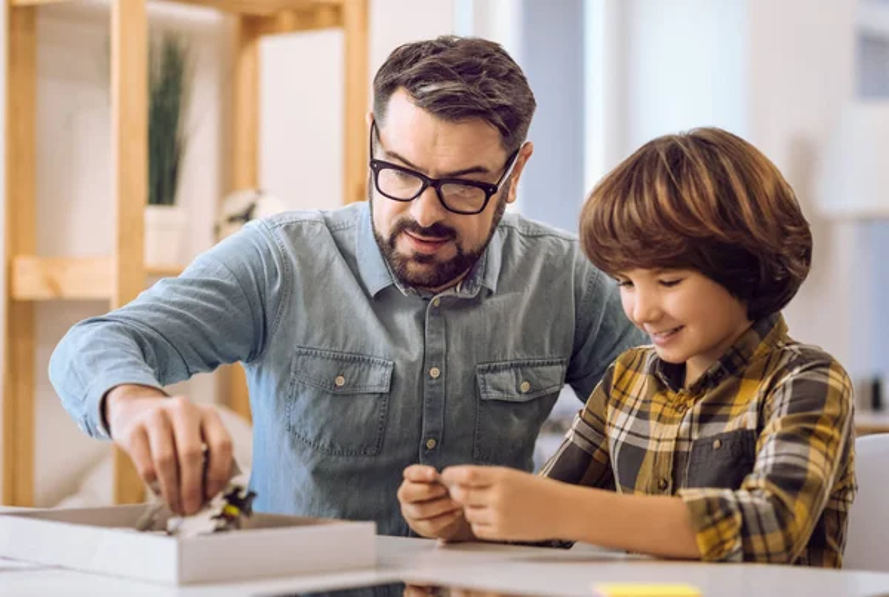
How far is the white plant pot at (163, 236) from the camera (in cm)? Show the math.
Endpoints: (165, 205), (165, 268)
Real span ≈ 10.6 cm
Span in pixels = 268 - 205 = 63 px
Focal length ≈ 2170 px
Depth = focal length · real span / span in pixels = 2170 · 10.6 / 63 = 365.1 cm
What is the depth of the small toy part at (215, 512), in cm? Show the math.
Endpoints: (172, 535), (252, 490)
Real span ≈ 8.7 cm
Span in pixels = √((252 - 172)² + (535 - 490)²) = 92 px
Depth = focal length · real span / span in pixels = 2170 · 8.7 / 92 = 205.2 cm
